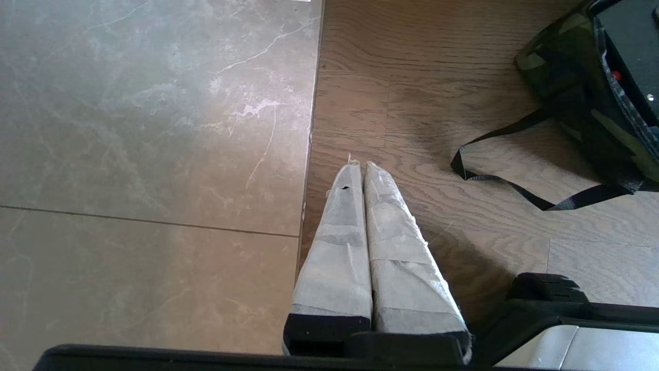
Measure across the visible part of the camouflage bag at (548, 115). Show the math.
True size ≈ 28.0 cm
Opposite edges: (532, 40), (568, 209)
Size in pixels = √((568 − 532)² + (209 − 40)²) = 173 px
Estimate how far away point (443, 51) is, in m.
0.581
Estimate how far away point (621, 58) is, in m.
0.430
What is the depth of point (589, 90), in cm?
45.5
